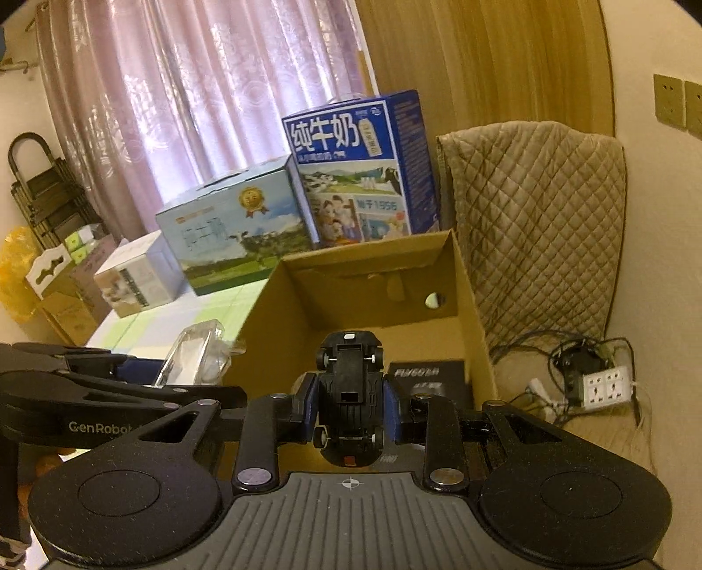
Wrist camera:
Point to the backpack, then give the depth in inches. No backpack in view
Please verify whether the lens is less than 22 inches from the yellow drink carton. Not in frame
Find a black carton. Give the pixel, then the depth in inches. (432, 381), 12.0 inches
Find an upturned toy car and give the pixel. (349, 394)
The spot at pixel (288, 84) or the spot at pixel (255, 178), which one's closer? The spot at pixel (255, 178)
